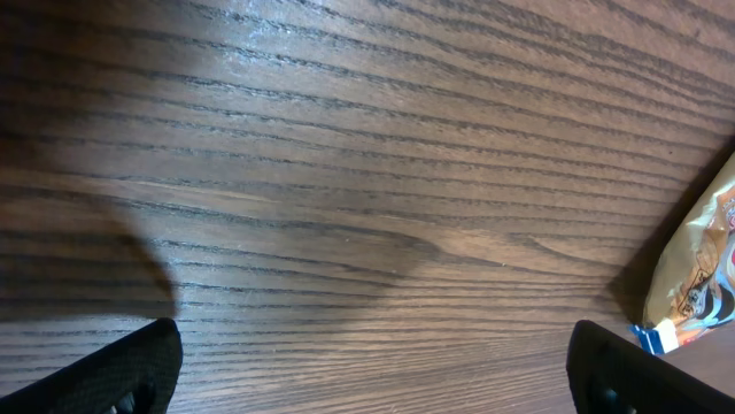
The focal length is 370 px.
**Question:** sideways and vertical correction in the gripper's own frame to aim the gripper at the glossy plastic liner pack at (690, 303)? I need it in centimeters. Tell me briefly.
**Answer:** Move the gripper 18.9 cm right and 7.3 cm down.

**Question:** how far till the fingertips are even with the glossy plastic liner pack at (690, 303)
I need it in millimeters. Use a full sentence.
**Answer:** For the fingertips to be even with the glossy plastic liner pack at (690, 303), the arm must advance 100 mm.

